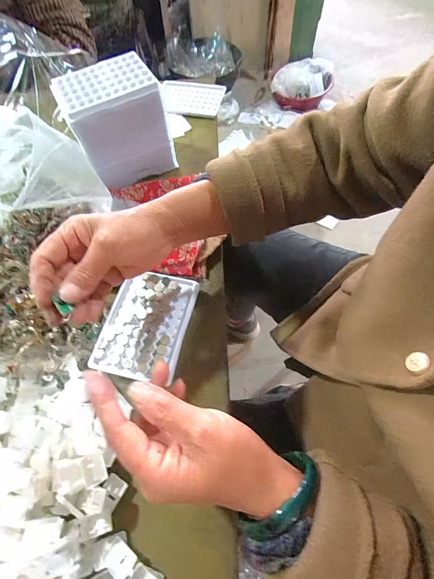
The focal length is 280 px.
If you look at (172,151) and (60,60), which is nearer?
(172,151)

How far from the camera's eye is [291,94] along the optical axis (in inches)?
61.85

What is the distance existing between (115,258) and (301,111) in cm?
175.1

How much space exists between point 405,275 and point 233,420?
6.28 inches

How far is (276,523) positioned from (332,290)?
12.50 inches

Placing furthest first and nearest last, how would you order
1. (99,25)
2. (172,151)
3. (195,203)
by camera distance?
(99,25) > (172,151) > (195,203)

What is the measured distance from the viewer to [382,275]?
0.215 m

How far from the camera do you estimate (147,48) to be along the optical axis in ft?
5.123

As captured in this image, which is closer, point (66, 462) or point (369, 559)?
point (369, 559)

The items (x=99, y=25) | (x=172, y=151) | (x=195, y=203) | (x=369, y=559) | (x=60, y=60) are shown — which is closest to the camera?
(x=369, y=559)

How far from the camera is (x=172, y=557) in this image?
253 millimetres

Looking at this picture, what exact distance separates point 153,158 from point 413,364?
1.404 ft

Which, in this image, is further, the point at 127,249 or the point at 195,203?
the point at 195,203

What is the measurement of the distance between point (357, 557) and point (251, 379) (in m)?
0.819

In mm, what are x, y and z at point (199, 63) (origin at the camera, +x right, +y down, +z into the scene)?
(-98, -1237, 1549)

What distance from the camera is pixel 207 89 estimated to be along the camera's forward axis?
550mm

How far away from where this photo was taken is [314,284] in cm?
48.6

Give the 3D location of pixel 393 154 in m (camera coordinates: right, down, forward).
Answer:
(0.142, -0.108, 0.228)

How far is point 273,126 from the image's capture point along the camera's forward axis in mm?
1575

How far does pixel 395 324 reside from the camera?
20.6 cm

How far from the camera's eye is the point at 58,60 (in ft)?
1.592

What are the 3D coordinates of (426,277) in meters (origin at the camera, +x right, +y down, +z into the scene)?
(0.139, -0.008, 0.188)

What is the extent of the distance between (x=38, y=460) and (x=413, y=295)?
0.340 meters
